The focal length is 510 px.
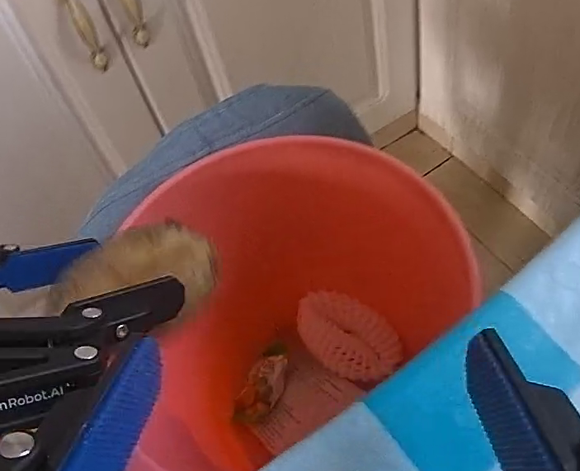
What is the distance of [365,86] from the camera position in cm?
75.9

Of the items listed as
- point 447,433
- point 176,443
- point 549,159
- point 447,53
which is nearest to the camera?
point 447,433

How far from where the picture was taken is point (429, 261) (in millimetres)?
289

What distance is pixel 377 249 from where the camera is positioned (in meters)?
0.343

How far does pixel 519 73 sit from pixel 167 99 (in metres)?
0.447

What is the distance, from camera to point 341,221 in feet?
1.128

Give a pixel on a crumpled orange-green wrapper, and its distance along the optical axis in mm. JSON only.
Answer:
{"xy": [262, 385], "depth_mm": 437}

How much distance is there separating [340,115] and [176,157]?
13.8 cm

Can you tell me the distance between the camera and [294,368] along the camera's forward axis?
44.5 cm

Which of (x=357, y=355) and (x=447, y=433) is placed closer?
(x=447, y=433)

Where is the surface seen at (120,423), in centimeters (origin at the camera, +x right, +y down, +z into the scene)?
(-3.3, 3.7, 9.1)

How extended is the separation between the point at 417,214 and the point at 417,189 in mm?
16

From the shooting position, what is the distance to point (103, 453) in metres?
0.083

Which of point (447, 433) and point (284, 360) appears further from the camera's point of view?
point (284, 360)

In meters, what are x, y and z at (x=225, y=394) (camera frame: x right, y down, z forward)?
(-0.059, 0.145, 0.446)

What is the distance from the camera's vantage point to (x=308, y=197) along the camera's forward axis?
336 millimetres

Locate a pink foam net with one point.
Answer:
(349, 340)

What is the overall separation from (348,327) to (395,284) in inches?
3.27

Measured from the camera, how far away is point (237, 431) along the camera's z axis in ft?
1.420
